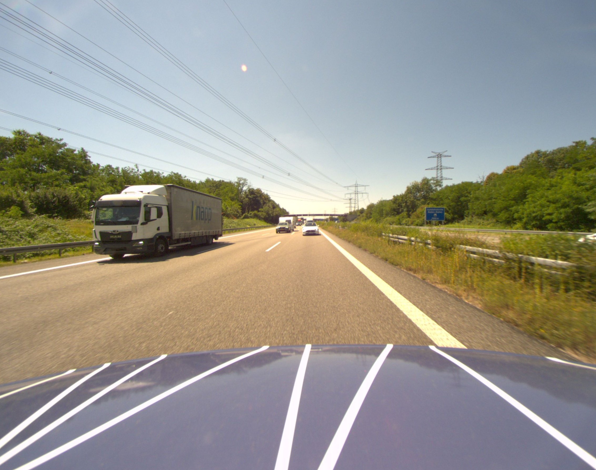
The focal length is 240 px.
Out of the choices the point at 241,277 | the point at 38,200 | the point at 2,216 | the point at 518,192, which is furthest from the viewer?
the point at 518,192

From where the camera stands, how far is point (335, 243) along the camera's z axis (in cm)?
1705

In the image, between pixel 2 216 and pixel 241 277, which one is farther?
pixel 2 216

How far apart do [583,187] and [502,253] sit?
3560 cm

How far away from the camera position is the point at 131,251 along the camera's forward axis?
11103 mm

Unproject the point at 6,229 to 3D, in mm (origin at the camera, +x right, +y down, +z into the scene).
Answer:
(-17099, -355, 14982)

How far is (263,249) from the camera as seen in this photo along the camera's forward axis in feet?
48.2

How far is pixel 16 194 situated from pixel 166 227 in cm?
1783

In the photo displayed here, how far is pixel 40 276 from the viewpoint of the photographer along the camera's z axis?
9.04m

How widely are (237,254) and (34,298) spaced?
25.0 feet

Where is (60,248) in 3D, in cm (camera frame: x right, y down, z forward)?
(-1279, 69, 1367)

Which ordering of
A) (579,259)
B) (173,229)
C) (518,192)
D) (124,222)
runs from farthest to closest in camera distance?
(518,192) > (173,229) > (124,222) > (579,259)

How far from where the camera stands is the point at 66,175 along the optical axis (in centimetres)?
4211

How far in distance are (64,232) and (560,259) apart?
25.4 m

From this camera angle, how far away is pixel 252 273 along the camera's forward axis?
8.02 m

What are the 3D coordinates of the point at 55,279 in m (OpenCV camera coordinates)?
(-7.86, 1.44, 8.31)

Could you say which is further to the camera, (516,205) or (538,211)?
(516,205)

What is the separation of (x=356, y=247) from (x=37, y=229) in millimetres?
20050

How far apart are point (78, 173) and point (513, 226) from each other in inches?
2926

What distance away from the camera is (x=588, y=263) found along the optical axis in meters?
3.85

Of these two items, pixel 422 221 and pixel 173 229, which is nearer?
pixel 173 229

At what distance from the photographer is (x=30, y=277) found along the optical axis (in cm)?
893

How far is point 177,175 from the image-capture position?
61.3 metres
